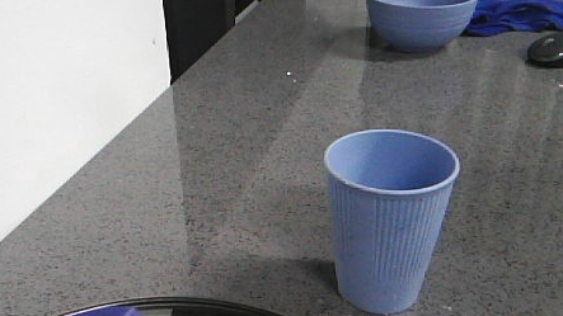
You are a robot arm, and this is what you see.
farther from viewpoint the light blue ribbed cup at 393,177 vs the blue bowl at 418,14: blue bowl
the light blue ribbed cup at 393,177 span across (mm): 69
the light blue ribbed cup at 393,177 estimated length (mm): 122
